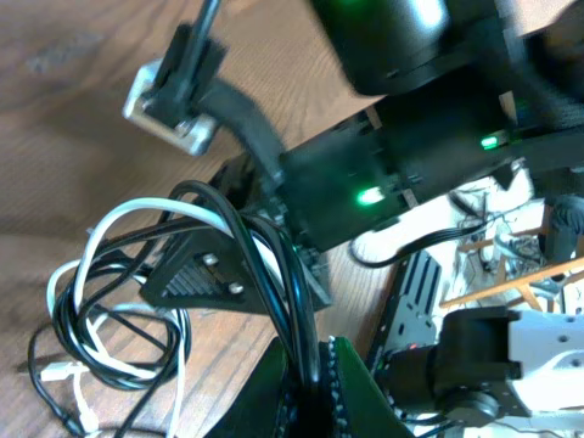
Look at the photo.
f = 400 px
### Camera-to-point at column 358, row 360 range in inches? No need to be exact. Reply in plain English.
The camera is separated from the point at column 358, row 360 by 3 inches.

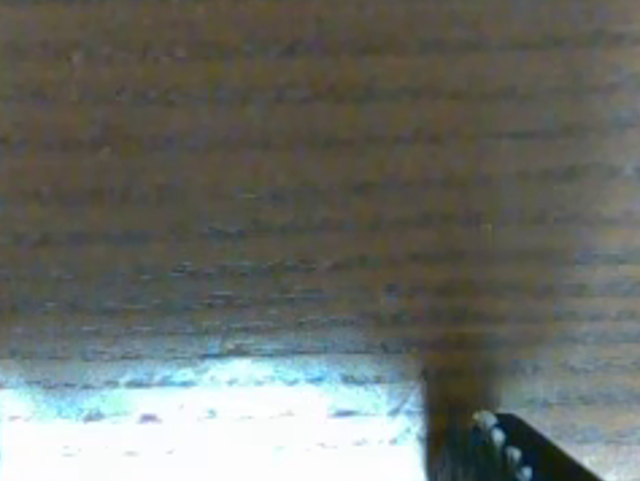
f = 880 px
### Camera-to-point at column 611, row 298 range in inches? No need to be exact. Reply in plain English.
The camera is separated from the point at column 611, row 298 by 4 inches.

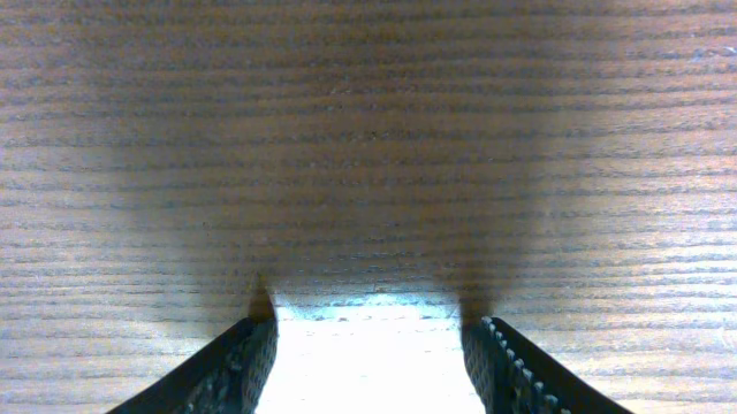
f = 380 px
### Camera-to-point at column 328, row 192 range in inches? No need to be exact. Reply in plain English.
The camera is separated from the point at column 328, row 192 by 3 inches.

